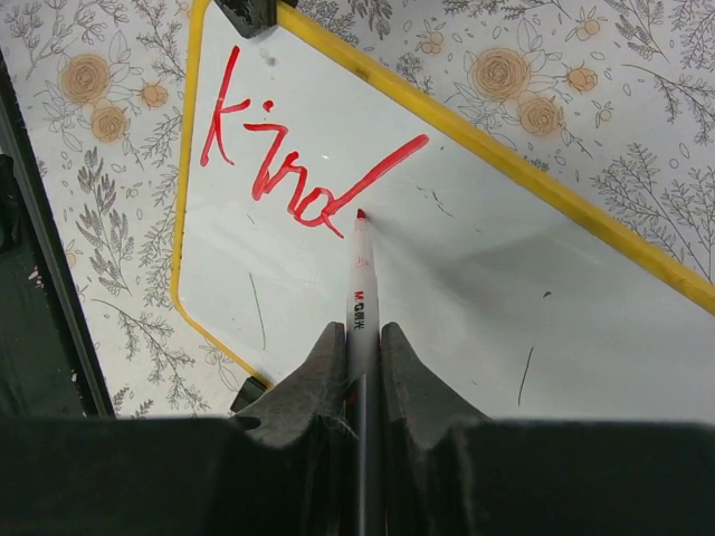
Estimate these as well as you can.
Say the depth of the surface at (181, 222). I need it in mm. No need to be exact.
262 millimetres

Report the depth value at the white marker @ (362, 284). I need it in mm. No need to be exact.
153 millimetres

Who's closer to the camera, the surface at (104, 481) or the surface at (396, 235)?
The surface at (104, 481)

